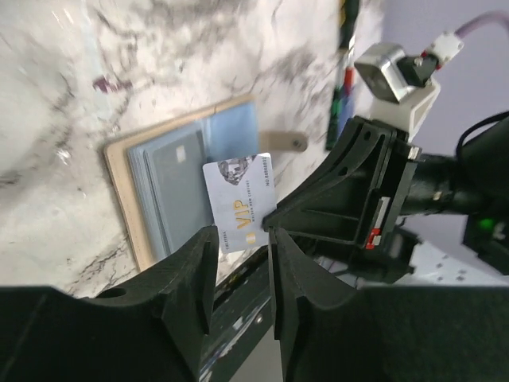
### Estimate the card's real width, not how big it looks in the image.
about 5.4 centimeters

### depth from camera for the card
about 26.0 centimeters

